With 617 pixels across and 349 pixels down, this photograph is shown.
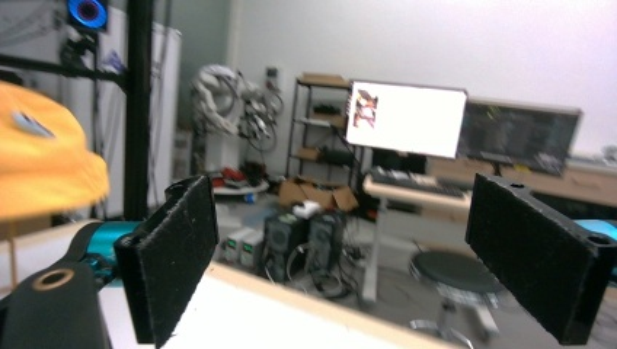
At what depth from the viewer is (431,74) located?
116.41 inches

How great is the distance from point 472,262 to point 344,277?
2.963ft

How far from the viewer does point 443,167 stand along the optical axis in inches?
94.76

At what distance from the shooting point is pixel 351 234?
2.679 meters

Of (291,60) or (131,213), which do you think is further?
(291,60)

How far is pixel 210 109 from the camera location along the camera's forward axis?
2.824m

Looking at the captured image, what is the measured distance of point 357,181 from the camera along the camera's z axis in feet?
10.028

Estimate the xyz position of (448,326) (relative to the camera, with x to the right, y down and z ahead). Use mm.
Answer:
(563, 611, 1258)

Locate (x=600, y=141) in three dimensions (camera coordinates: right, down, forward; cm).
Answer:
(232.2, -25.7, 249.9)

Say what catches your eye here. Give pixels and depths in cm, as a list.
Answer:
- hat [37, 167]: 33.8 cm

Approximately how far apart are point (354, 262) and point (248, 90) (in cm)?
213.0

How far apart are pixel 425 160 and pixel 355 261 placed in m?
0.967

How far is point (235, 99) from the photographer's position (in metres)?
3.131

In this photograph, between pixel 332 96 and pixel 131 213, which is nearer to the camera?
pixel 131 213

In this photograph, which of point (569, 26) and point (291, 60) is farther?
point (291, 60)

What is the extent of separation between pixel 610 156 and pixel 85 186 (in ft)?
10.741

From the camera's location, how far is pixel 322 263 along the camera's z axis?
1.864m

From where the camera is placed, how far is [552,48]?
2.554 m
